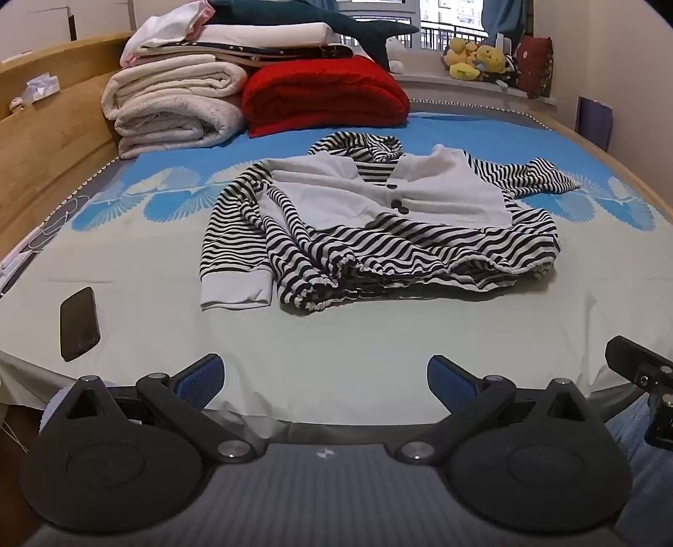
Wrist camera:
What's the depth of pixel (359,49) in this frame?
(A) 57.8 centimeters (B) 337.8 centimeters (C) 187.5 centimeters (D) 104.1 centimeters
(D)
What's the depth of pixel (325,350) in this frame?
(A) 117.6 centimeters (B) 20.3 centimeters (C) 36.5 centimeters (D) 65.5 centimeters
(C)
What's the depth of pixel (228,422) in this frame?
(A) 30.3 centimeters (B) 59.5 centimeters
(A)
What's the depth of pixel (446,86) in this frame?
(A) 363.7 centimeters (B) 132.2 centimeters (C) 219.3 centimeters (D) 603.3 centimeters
(B)
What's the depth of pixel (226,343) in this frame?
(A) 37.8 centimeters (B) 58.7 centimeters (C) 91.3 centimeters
(A)
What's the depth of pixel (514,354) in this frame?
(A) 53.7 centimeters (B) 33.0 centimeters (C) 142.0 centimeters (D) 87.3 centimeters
(B)
